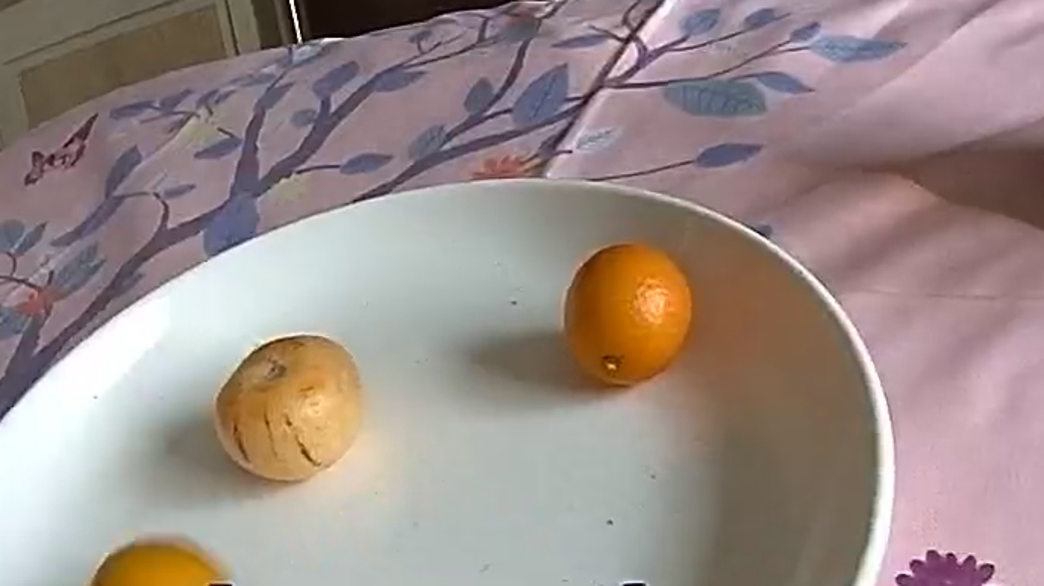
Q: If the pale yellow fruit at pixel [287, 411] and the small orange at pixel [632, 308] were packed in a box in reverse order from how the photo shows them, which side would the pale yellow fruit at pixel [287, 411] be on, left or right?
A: right
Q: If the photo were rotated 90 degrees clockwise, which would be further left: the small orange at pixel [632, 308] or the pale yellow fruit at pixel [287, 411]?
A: the pale yellow fruit
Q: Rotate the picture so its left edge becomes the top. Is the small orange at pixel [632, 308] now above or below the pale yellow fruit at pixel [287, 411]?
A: below
